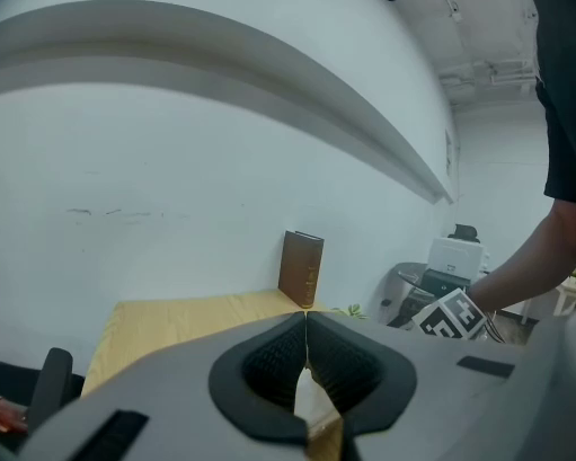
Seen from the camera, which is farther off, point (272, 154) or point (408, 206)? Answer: point (408, 206)
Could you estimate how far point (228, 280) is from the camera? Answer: 20.4 in
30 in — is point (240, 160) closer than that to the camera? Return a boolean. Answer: true
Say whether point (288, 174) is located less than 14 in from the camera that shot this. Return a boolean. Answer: false
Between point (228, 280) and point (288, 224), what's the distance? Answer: 10.8 in
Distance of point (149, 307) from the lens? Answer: 14.2 in
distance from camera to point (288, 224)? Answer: 23.9 in
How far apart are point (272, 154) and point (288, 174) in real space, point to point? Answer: 3.3 in
